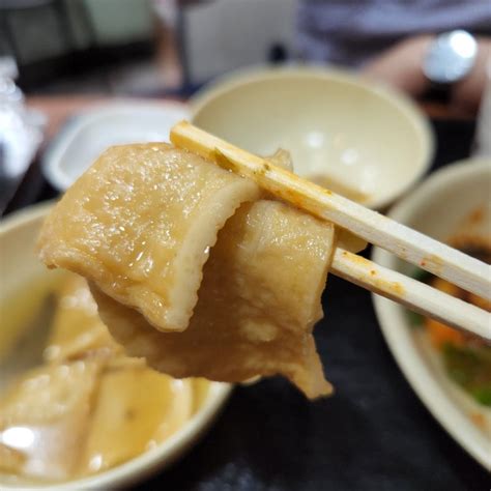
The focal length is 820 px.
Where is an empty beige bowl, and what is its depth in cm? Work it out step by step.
Pixel: (323, 127)
Edge pixels: (199, 92), (429, 159)
Apparent size = √((429 − 199)² + (159 − 92)²) = 240 px
True size ≈ 13.2 cm
Distance = focal length × true size / apparent size = 820 × 13.2 / 240 = 45.1 cm
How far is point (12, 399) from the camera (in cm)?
35.6
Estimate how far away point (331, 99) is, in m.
0.465
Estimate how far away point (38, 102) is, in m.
0.520
